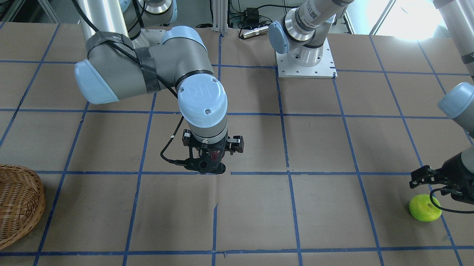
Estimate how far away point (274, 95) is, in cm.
102.9
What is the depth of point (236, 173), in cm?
85.7
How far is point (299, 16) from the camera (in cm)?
80.9
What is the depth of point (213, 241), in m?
0.745
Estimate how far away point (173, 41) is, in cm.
45.4
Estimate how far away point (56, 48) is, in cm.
109.4
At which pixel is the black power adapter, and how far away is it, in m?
(250, 16), 2.286 m
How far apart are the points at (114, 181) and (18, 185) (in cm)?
27.2
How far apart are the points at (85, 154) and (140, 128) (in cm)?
19.3
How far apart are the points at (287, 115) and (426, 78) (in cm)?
65.7
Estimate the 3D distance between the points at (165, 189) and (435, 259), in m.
0.833
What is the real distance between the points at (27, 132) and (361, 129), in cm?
119.6
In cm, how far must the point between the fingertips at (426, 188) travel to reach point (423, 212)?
7.6
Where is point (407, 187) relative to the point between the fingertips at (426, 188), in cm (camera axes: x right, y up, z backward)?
2.1, -2.1, -11.4
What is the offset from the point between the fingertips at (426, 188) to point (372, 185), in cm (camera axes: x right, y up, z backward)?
-9.7, -1.2, -11.3
